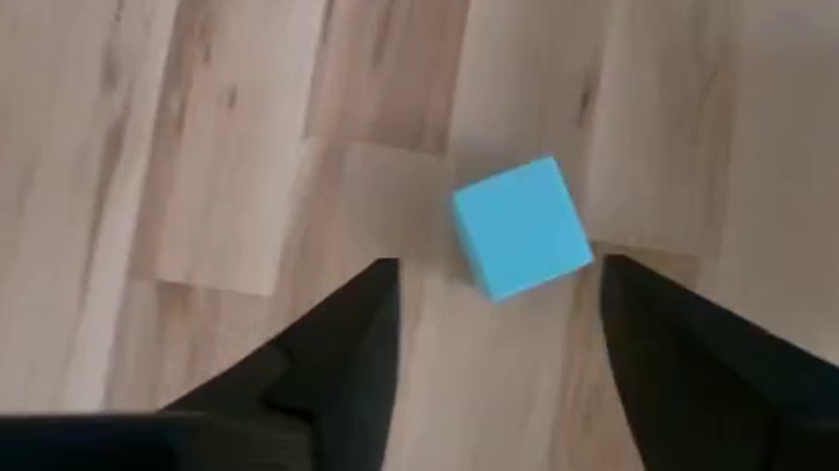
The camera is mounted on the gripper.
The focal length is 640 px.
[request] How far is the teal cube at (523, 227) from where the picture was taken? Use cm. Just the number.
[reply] 16.5
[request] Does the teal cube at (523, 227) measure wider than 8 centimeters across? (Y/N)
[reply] N.
